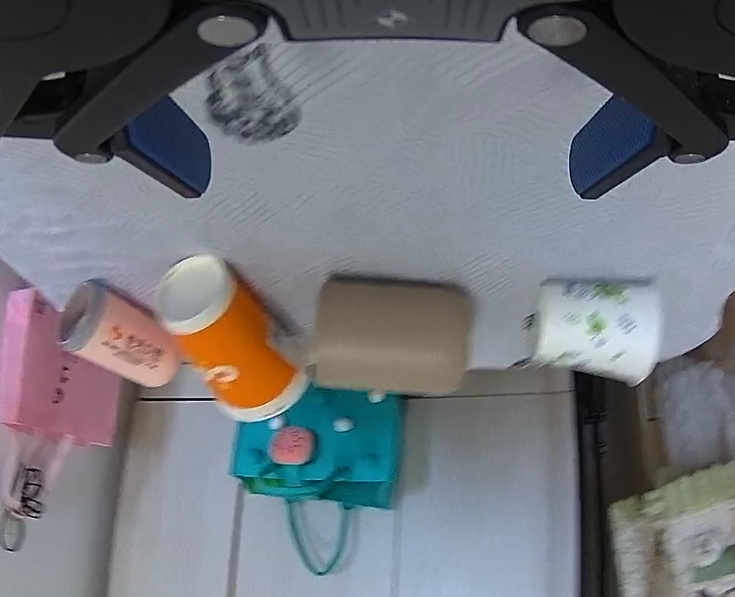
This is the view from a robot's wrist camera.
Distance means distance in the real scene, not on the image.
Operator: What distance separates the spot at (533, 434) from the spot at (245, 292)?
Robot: 77.4 cm
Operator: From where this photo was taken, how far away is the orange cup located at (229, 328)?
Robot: 37.9 cm
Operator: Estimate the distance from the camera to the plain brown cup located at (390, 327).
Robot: 36.2 cm
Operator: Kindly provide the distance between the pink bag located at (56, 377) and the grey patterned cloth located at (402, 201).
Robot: 89.1 cm
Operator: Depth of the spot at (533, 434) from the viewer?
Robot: 101.0 cm
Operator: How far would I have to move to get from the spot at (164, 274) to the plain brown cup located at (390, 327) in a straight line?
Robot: 18.2 cm
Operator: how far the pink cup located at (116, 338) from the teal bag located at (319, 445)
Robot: 53.9 cm
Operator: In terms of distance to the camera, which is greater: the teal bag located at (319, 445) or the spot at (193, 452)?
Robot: The spot at (193, 452)
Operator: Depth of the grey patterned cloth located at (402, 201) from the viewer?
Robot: 31.5 cm
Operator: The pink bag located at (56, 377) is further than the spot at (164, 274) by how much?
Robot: 52.5 cm
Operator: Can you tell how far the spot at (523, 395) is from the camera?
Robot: 105.1 cm
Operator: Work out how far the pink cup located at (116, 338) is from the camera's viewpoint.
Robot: 42.6 cm
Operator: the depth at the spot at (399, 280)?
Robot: 39.0 cm
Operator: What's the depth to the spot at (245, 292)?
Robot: 40.3 cm
